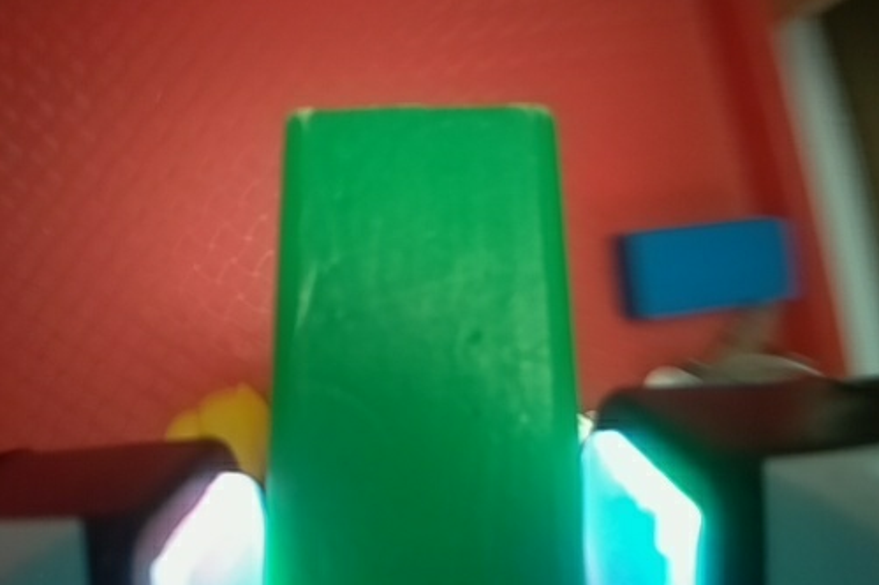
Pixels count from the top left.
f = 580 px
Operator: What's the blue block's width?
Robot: 2.9cm
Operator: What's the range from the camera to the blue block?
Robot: 19.8cm
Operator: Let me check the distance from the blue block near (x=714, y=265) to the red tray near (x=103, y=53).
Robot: 22.0cm
